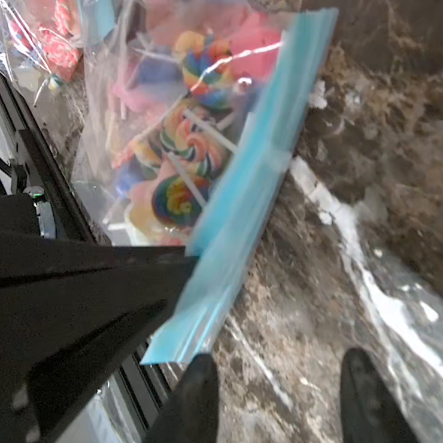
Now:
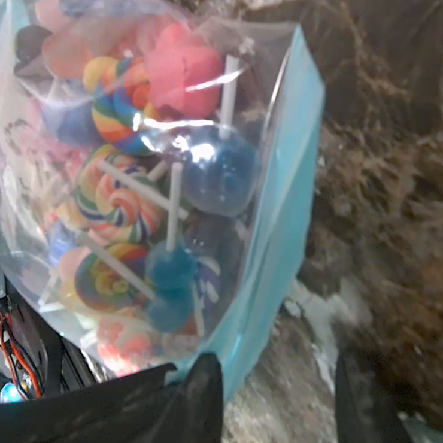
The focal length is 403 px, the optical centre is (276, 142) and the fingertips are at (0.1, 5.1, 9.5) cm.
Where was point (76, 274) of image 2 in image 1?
[152, 196]
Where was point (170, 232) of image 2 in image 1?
[230, 167]
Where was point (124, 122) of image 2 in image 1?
[206, 81]
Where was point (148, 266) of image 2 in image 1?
[210, 192]
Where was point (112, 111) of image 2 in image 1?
[198, 72]
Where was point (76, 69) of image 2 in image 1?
[171, 40]
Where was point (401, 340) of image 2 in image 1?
[408, 227]
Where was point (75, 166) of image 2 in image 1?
[156, 114]
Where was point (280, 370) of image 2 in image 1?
[310, 271]
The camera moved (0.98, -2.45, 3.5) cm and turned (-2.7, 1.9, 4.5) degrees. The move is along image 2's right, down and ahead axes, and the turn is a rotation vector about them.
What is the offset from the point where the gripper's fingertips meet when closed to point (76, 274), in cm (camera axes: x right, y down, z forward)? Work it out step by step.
Match in image 1: (152, 196)
Lens distortion: small
Without the rotation = (152, 196) rotated by (2.7, -1.9, -4.5) degrees = (142, 187)
Disparity in y = 187 - 274 = -87 px
Pixels from centre = 187 - 142 = 45 px
Depth = (focal length * move down - pixels from centre * move ahead) / disparity = (403 * (-2.45) - 45 * 3.5) / (-87) = (-987.35 - 157.5) / (-87) = -1144.85 / (-87) = 13.2 cm
Right of the camera ≈ -6.5 cm
Down from the camera ≈ 4.0 cm
From the fingertips = (right, down, depth) - fingertips = (-6.5, 4.0, 13.2) - (0.1, 5.1, 9.5) = (-6.6, -1.1, 3.7) cm
Between the fingers? no
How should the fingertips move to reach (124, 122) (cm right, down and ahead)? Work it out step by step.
Match in image 1: (206, 81)
Lens distortion: small, but non-square pixels can throw off triangulation
Depth ≈ 11.6 cm
Right of the camera = (x - centre x) * depth / focal length = (124 - 276) * 11.6 / 403 = -4.4 cm
Down from the camera = (y - centre y) * depth / focal length = (122 - 142) * 11.6 / 403 = -0.6 cm
From the fingertips = (right, down, depth) - fingertips = (-4.4, -0.6, 11.6) - (0.1, 5.1, 9.5) = (-4.5, -5.7, 2.1) cm
Between the fingers? no
